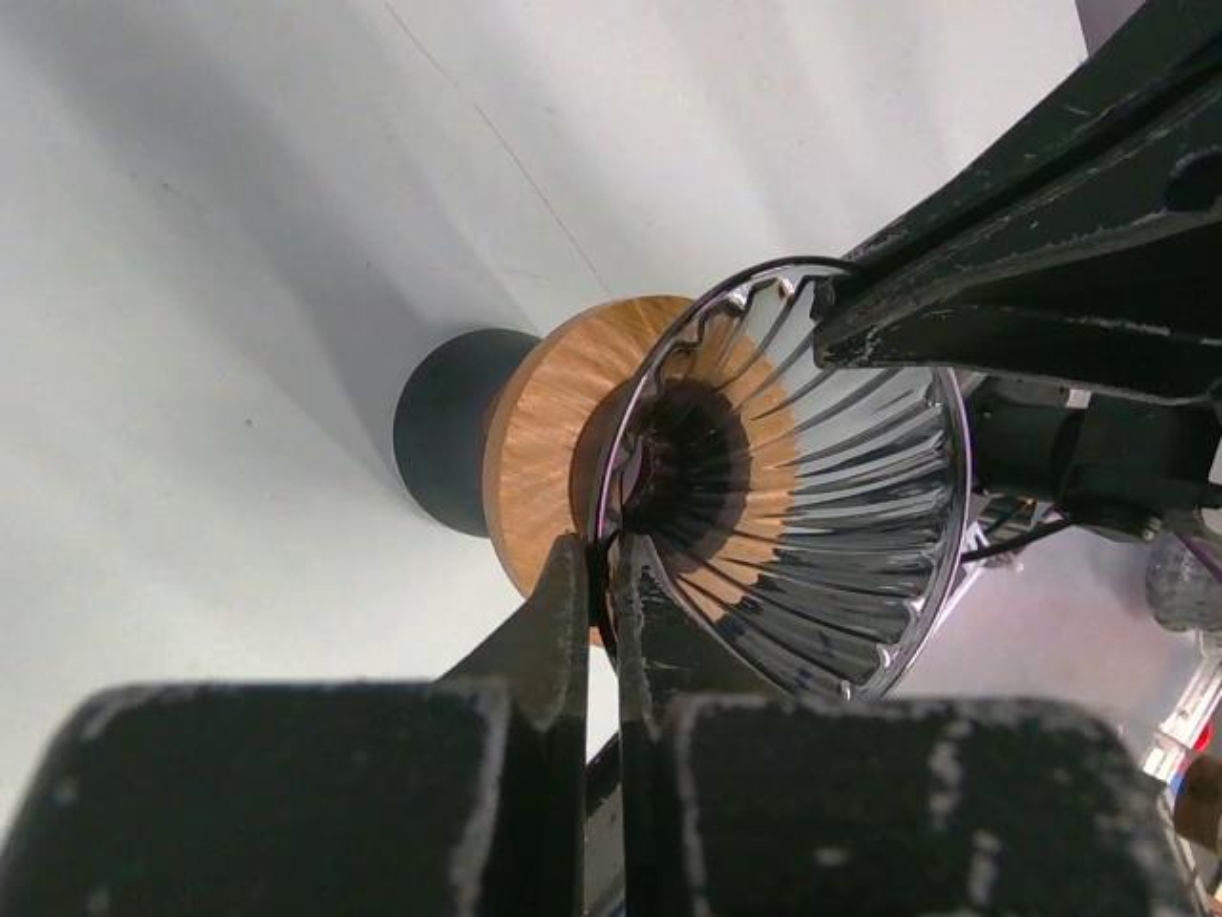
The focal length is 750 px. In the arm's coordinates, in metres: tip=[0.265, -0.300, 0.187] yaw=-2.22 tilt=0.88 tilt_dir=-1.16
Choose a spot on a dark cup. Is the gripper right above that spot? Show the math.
Dark cup: at (449, 430)
Going straight down, the gripper lands at: (523, 515)
Gap right in the picture ≈ 0.017 m, ignoring height (the point only appears left of the landing spot because of the viewpoint)
Gap up in the picture ≈ 0.011 m
Picture right, in the arm's axes = (cos(yaw), sin(yaw)) = (cos(-2.22), sin(-2.22)) = (-0.605, -0.797)
Picture up, in the arm's axes = (-sin(yaw), cos(yaw)) = (0.797, -0.605)
Move = gap right × picture right + gap up × picture up = 0.017 × (-0.605, -0.797) + 0.011 × (0.797, -0.605) = (-0.002, -0.020) m
Target = tip + move = (0.265, -0.300) + (-0.002, -0.020) = (0.263, -0.320) m
Distance to move = √((-0.002)² + (-0.020)²) = 0.02010 m
Lined up (within 0.02 m)? 0.02010 ≥ 0.02, so no
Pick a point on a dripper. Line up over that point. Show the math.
Dripper: at (841, 478)
Going straight down, the gripper lands at: (523, 515)
Gap right in the picture ≈ 0.082 m
Gap up in the picture ≈ 0.006 m
Picture right, in the arm's axes = (cos(yaw), sin(yaw)) = (cos(-2.22), sin(-2.22)) = (-0.605, -0.797)
Picture up, in the arm's axes = (-sin(yaw), cos(yaw)) = (0.797, -0.605)
Move = gap right × picture right + gap up × picture up = 0.082 × (-0.605, -0.797) + 0.006 × (0.797, -0.605) = (-0.045, -0.069) m
Target = tip + move = (0.265, -0.300) + (-0.045, -0.069) = (0.220, -0.369) m
Distance to move = √((-0.045)² + (-0.069)²) = 0.082 m
Already lined up (within 0.02 m)? 0.082 ≥ 0.02, so no
